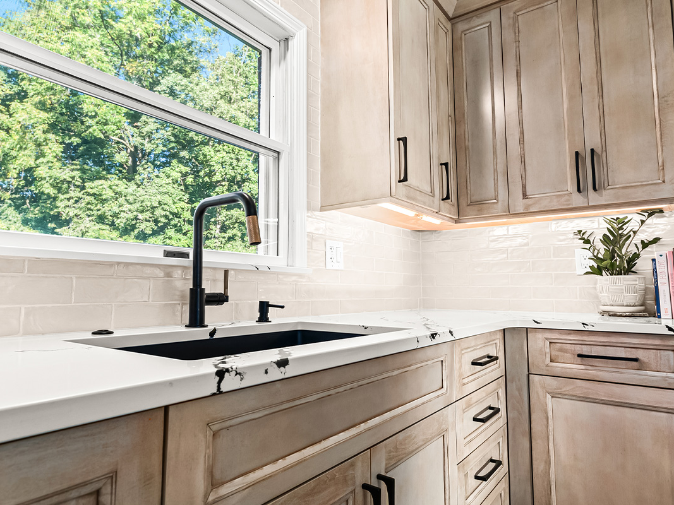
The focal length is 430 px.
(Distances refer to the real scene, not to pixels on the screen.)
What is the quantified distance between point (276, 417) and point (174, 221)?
2.97 feet

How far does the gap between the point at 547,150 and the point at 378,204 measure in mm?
964

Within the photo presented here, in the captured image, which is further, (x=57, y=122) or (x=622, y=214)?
(x=622, y=214)

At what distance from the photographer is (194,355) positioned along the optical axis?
1206 millimetres

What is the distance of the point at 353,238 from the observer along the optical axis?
6.95ft

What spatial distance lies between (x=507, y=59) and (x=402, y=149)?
950 mm

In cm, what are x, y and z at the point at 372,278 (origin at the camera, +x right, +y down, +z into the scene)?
(18, 13, 225)

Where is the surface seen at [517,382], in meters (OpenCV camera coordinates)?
(0.73, 0.53, 1.79)

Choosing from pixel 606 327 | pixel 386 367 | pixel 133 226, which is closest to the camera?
pixel 386 367

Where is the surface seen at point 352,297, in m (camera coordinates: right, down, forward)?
(0.07, 0.21, 2.09)

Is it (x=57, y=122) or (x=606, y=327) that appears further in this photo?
(x=606, y=327)

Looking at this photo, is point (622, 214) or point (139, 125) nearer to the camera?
point (139, 125)

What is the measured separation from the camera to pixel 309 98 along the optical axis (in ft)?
6.43

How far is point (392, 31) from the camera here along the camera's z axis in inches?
71.7

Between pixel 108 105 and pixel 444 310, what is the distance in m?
1.98

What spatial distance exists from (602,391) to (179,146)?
5.79ft

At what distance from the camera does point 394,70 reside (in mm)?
1812

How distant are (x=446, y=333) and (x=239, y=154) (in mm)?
1033

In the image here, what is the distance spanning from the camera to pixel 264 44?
187 cm

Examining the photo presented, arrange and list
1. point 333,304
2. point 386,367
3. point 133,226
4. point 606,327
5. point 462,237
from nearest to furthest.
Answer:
point 386,367 → point 133,226 → point 606,327 → point 333,304 → point 462,237

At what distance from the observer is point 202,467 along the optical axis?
0.59m

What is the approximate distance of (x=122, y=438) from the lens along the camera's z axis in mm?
502

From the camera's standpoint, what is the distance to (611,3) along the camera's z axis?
2.04m
